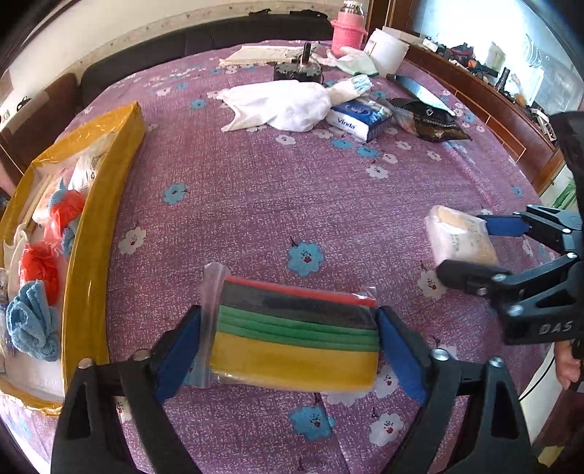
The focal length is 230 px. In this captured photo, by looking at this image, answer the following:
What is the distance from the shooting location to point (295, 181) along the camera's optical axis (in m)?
0.168

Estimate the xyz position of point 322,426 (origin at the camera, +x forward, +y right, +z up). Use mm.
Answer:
(86, 16, -92)

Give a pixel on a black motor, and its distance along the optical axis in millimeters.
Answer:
(296, 69), 192 millimeters

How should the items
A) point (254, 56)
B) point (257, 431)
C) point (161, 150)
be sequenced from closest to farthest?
point (257, 431) < point (161, 150) < point (254, 56)

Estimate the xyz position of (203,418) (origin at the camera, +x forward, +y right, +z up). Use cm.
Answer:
(8.4, -4.5, -9.0)

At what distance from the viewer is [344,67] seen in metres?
0.316

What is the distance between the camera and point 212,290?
0.352ft

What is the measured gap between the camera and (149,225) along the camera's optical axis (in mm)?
142

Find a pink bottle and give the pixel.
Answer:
[347, 29]

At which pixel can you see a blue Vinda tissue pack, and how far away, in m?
[360,116], 0.190 m

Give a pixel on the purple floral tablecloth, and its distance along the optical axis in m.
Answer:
(255,189), 0.162 m

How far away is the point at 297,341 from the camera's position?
0.093 meters

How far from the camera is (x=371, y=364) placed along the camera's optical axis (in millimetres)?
90

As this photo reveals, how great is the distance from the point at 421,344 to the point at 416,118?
0.254 metres

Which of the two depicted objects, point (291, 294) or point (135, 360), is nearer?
point (135, 360)

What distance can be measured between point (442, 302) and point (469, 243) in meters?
0.048

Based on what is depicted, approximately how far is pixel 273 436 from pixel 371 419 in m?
0.052

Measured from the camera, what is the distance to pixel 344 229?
0.484ft

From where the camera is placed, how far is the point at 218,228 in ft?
0.471

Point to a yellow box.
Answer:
(91, 233)

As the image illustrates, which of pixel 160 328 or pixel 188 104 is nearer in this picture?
pixel 160 328

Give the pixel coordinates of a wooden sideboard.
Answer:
[511,120]

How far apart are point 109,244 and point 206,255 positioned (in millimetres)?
84
